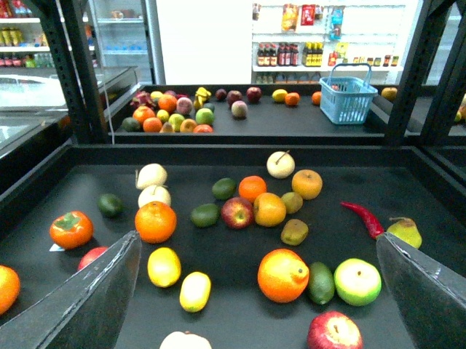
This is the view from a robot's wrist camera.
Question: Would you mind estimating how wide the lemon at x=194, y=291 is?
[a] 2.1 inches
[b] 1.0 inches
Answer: [a] 2.1 inches

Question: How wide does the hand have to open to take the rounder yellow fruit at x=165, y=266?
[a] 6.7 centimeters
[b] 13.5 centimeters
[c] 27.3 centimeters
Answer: [a] 6.7 centimeters

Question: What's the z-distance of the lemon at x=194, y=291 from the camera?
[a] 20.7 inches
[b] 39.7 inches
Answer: [a] 20.7 inches

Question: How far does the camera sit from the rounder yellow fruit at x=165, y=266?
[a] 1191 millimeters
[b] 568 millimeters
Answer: [b] 568 millimeters

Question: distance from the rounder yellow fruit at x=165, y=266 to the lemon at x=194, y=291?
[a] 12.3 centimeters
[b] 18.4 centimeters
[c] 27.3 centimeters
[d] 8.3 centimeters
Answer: [d] 8.3 centimeters

